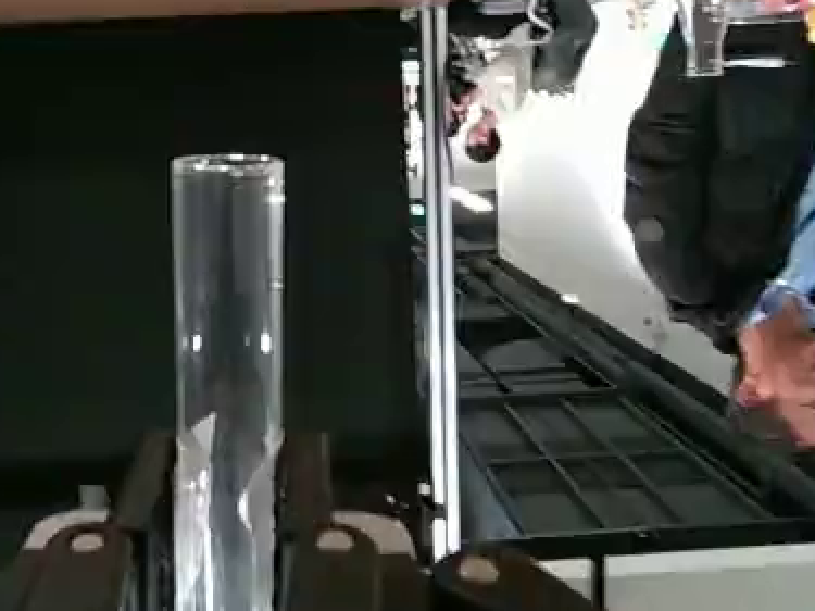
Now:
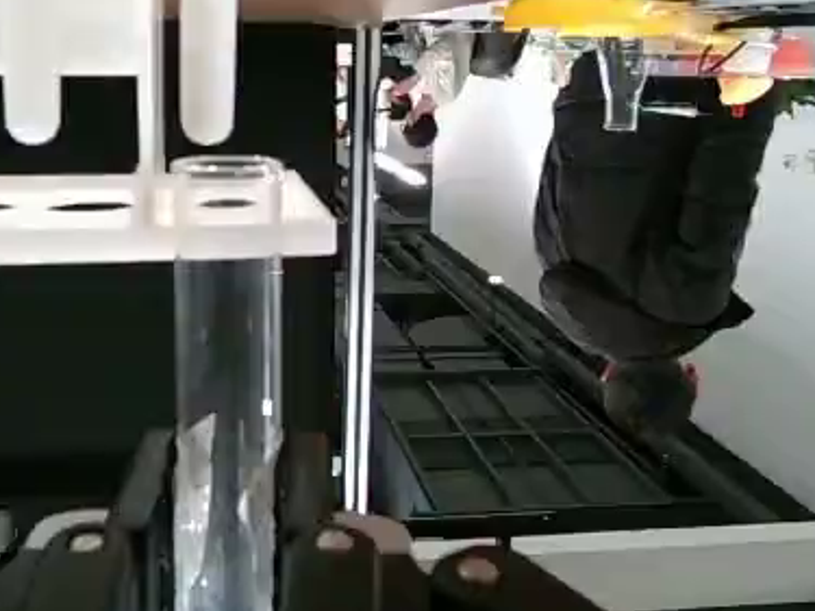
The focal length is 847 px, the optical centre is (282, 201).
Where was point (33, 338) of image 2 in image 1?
[114, 337]
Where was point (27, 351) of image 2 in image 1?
[108, 350]
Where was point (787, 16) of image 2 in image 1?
out of view
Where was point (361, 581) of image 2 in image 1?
on the gripper
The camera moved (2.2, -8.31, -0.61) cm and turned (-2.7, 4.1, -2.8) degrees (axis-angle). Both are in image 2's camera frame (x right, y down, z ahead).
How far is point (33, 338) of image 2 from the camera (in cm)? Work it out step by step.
Match in image 1: (114, 337)
Lens distortion: small
With the camera's turn undone = (114, 337) rotated by (2.7, -4.1, 2.8) degrees = (46, 288)
Parallax in y = 288 - 338 = -50 px
Pixels from centre = 288 - 201 = 87 px
Depth = (focal length × move down - pixels from centre × move ahead) / parallax = (847 × (-8.31) - 87 × (-0.61)) / (-50) = (-7038.57 - (-53.07)) / (-50) = -6985.5 / (-50) = 139.7 cm
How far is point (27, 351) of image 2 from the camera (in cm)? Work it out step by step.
Match in image 1: (108, 350)
Lens distortion: small
With the camera's turn undone = (108, 350) rotated by (2.7, -4.1, 2.8) degrees = (39, 301)
Parallax in y = 301 - 351 = -50 px
Pixels from centre = 301 - 201 = 100 px
Depth = (focal length × move down - pixels from centre × move ahead) / parallax = (847 × (-8.31) - 100 × (-0.61)) / (-50) = (-7038.57 - (-61)) / (-50) = -6977.57 / (-50) = 139.6 cm
